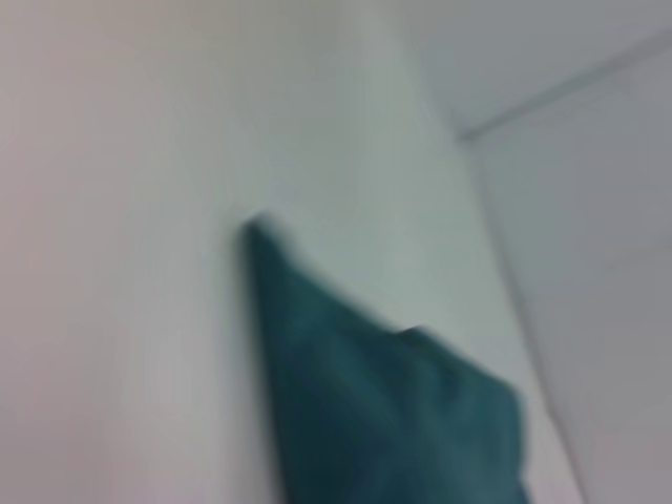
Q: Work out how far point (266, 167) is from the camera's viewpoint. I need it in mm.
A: 421 millimeters
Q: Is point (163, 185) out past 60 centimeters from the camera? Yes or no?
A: no
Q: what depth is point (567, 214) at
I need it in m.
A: 1.042 meters
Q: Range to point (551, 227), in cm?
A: 105.0 centimeters
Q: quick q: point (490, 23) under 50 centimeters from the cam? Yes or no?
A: no
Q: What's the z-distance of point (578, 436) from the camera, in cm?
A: 89.1 centimeters
